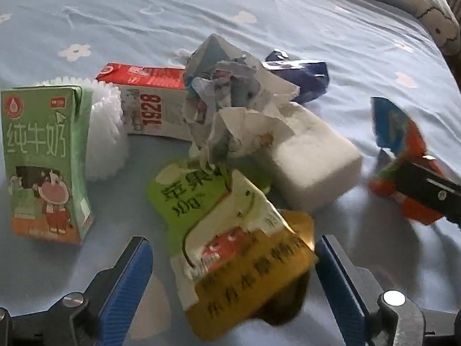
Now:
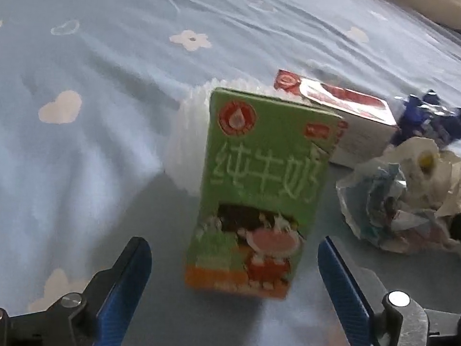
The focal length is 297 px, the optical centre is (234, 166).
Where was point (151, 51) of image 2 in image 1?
[40, 68]
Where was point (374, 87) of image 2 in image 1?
hidden
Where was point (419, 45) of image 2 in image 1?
[322, 17]
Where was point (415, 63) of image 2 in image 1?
[308, 34]
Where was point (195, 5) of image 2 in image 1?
[88, 20]
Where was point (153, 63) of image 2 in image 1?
[39, 77]
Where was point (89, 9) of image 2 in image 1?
[4, 39]
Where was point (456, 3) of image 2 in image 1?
out of view
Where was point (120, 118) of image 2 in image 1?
hidden
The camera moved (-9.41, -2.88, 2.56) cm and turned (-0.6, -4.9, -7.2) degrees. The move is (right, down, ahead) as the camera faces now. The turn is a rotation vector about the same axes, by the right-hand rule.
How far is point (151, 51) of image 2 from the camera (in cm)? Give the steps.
In image 1: (40, 68)
Lens distortion: too large to triangulate
Depth by eye ≈ 24.0 cm
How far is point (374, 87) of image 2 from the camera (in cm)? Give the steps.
In image 1: hidden, so can't triangulate
Depth by eye ≈ 27.0 cm
